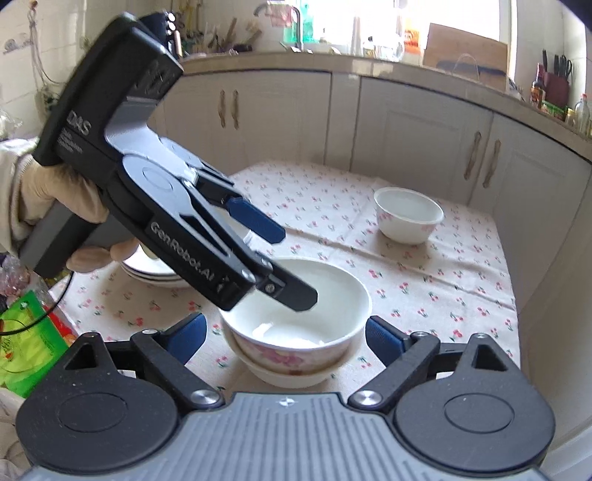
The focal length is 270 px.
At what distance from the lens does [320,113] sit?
75.8 cm

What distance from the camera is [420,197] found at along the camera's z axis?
16.10 inches

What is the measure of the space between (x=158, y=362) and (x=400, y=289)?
0.298 metres

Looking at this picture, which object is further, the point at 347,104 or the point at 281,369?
the point at 347,104

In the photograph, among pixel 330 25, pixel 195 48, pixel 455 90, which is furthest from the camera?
pixel 195 48

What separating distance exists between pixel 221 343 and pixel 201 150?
999mm

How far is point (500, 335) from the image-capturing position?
0.789 feet

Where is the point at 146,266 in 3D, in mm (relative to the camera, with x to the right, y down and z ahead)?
(-174, 16, 313)

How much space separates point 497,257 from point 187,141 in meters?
1.151

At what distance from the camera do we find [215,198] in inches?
8.23

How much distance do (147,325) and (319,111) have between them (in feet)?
2.463

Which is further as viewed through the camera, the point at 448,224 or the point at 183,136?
the point at 183,136

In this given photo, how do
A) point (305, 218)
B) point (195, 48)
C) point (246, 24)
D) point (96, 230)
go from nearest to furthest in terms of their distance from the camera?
point (96, 230) → point (305, 218) → point (246, 24) → point (195, 48)

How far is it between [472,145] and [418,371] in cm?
77.3

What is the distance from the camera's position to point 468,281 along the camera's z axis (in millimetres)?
320

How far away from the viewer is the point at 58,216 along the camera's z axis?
0.120 meters

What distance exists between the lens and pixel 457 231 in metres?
0.426

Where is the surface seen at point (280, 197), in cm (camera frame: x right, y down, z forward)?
(-1.2, -10.4, 50.1)

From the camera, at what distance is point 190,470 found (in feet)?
0.107

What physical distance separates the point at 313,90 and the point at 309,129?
131 millimetres

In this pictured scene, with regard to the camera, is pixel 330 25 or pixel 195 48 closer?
pixel 330 25

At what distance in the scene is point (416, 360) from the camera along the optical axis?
7.2 centimetres

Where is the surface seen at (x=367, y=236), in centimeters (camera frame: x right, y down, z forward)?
(12.3, -2.6, 40.6)
